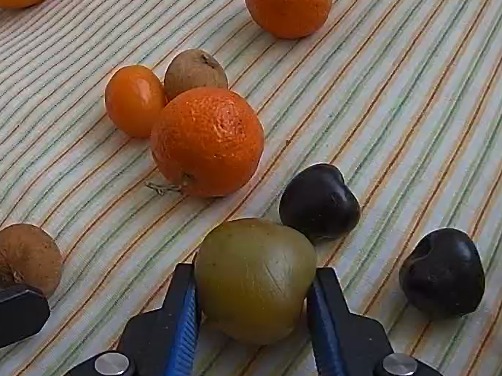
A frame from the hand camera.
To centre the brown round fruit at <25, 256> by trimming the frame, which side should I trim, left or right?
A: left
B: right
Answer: B
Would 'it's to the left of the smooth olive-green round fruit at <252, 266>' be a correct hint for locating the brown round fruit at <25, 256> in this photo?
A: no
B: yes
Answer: B
